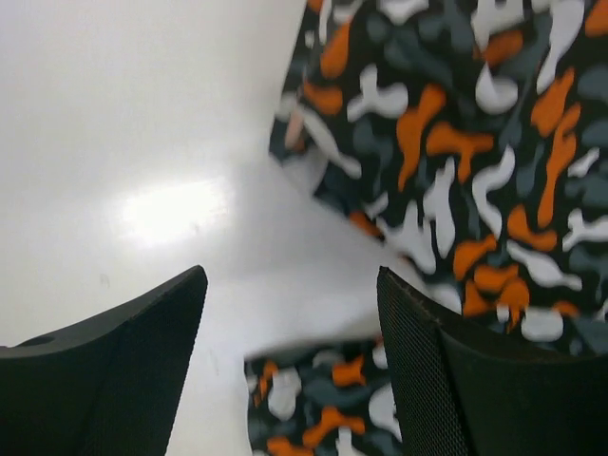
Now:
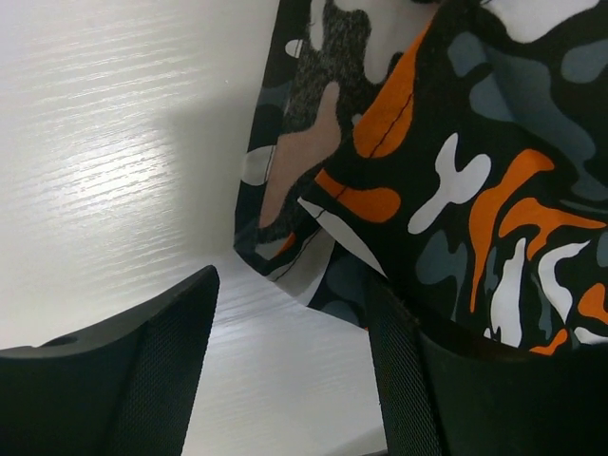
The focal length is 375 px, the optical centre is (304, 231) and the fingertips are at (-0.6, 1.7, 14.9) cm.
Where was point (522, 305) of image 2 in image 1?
[454, 209]
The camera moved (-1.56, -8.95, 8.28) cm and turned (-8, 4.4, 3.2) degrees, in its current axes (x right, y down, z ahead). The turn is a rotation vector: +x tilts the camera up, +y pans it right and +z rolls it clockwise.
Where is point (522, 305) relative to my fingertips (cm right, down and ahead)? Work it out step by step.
Same point in image 1: (454, 209)
Lens distortion: small
With the camera's turn undone = (454, 209) rotated by (8, -4.4, -3.2) degrees = (421, 149)
Parallax in y = 149 - 305 = -156 px
Pixels from centre = 149 - 231 = -82 px
Depth = (focal length × move down - pixels from centre × move ahead) / parallax = (375 × (-8.95) - (-82) × 8.28) / (-156) = (-3356.25 - (-678.96)) / (-156) = -2677.29 / (-156) = 17.2 cm
Right of the camera ≈ 10.2 cm
Down from the camera ≈ 3.4 cm
From the fingertips = (right, down, depth) - fingertips = (10.2, 3.4, 17.2) - (-0.6, 1.7, 14.9) = (10.8, 1.7, 2.3) cm
Between the fingers? no
